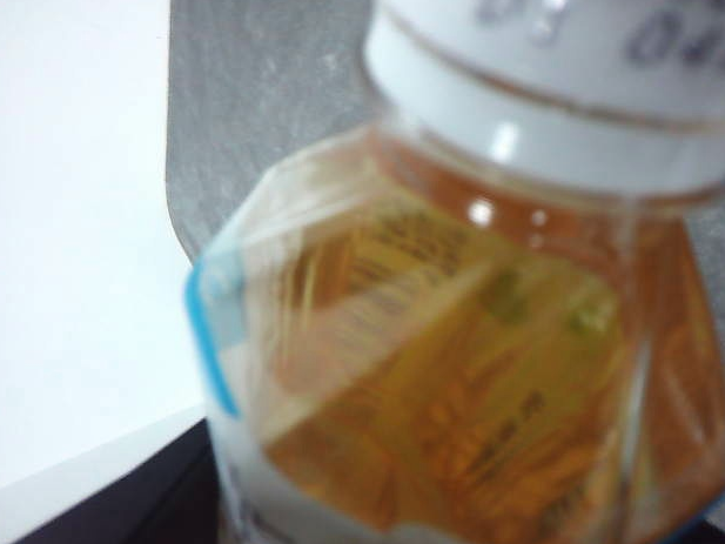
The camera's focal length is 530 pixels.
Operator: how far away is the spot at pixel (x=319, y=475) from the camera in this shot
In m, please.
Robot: Its depth is about 0.071m.
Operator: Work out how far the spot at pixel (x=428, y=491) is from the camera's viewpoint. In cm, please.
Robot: The camera is 7.1cm from the spot at pixel (x=428, y=491).
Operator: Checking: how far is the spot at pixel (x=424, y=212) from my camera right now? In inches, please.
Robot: I'd estimate 8.2in.
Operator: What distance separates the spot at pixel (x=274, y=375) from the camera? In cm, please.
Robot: I'd say 11.8cm.
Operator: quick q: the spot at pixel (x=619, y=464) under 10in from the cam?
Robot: Yes.
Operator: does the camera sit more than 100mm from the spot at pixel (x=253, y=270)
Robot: Yes.
